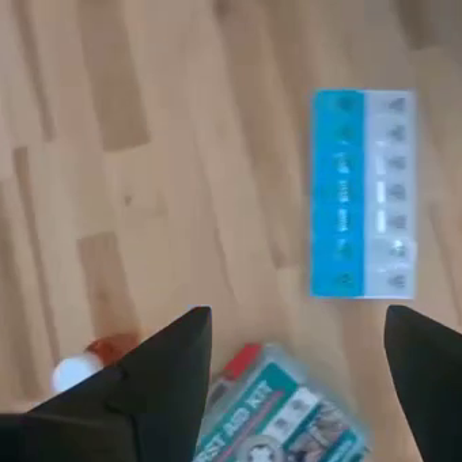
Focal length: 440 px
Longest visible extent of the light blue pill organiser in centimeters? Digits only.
18.4
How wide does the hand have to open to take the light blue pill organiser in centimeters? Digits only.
9.0
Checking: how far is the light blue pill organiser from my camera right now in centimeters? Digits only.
38.7
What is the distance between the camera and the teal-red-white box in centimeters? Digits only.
35.7
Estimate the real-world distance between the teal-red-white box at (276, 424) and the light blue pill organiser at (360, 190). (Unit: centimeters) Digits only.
20.9
